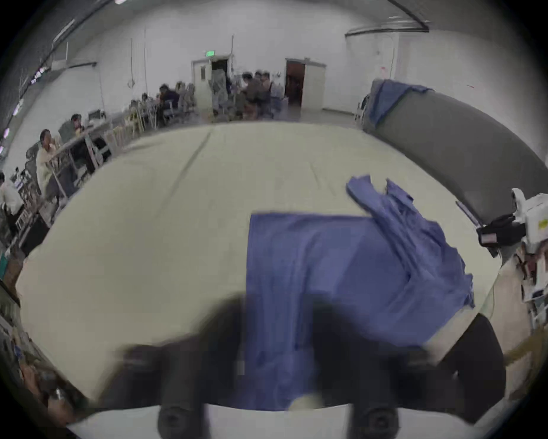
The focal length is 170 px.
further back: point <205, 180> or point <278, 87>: Point <278, 87>
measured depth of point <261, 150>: 26.3 inches
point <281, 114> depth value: 169.7 inches
